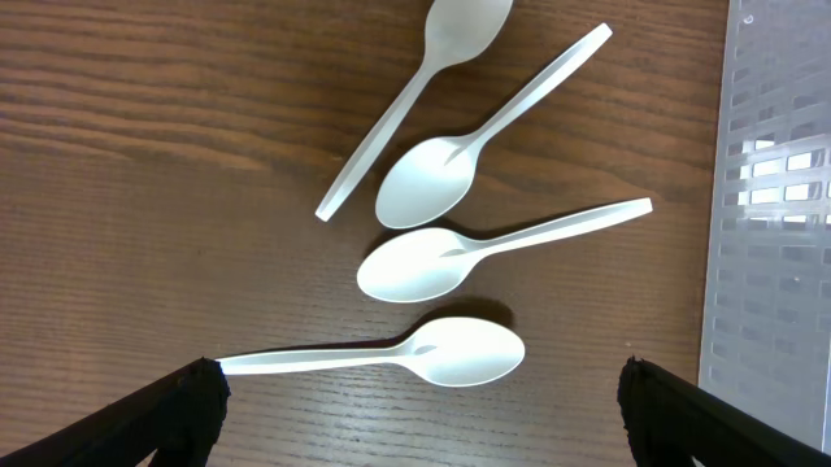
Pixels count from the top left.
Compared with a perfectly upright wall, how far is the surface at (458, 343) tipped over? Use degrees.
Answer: approximately 80°
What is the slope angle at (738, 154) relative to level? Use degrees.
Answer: approximately 83°
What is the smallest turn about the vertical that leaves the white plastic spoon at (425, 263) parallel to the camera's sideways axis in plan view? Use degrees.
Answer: approximately 14°
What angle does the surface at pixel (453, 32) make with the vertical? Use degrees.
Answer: approximately 80°
